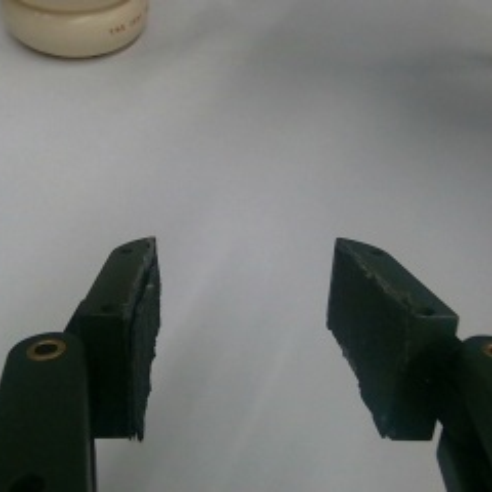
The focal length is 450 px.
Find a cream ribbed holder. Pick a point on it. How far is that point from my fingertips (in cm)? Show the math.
Where the fingertips would meet: at (245, 275), depth ≈ 11.4 cm
Cream ribbed holder: at (66, 27), depth ≈ 28.4 cm
Forward = object depth − fingertip depth = 28.4 − 11.4 = 17.0 cm
Right of the fingertips ≈ -10.0 cm
Down from the fingertips ≈ -14.8 cm
Distance = √(forward² + right² + down²) = √(17.0² + (-10.0)² + (-14.8)²) = 24.7 cm
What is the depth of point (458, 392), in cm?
6.8
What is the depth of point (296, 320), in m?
0.210
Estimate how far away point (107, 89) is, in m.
0.292
